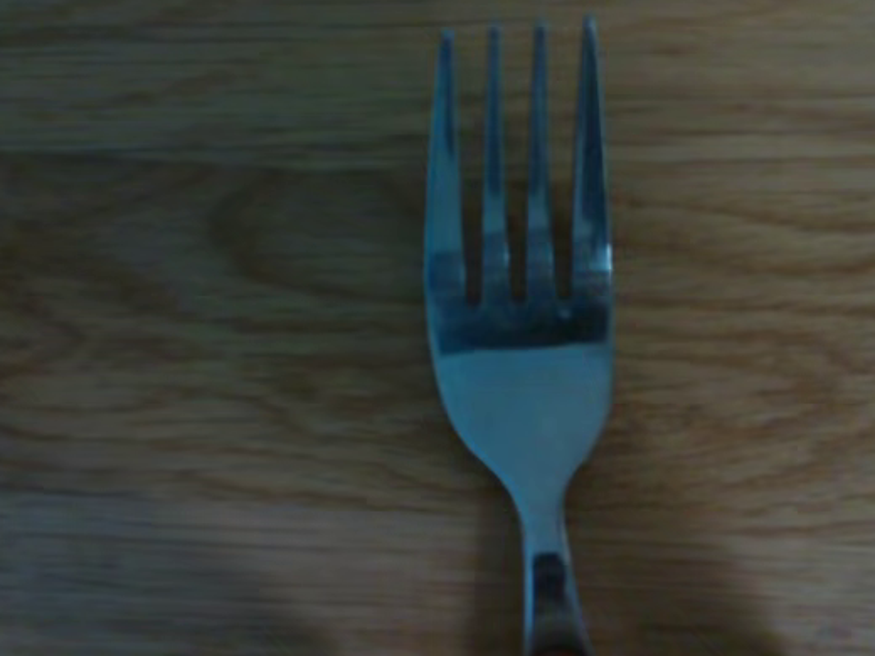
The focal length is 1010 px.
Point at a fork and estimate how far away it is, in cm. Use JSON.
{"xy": [522, 354], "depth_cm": 14.9}
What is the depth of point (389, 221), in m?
0.16
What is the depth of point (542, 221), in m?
0.15
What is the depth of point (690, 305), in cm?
15.4
